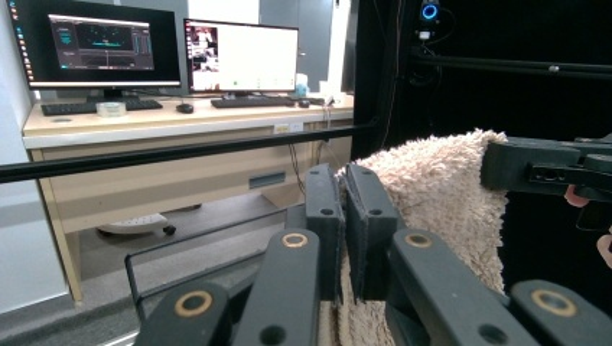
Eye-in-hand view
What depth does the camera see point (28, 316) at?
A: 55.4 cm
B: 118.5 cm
B
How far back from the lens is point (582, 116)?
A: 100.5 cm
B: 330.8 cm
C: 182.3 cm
A
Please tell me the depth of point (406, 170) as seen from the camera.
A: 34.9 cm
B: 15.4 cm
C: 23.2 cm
B
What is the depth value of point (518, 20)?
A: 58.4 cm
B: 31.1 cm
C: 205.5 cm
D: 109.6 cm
D
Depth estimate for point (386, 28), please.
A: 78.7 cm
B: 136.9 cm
B
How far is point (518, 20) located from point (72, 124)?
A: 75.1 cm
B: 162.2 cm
B
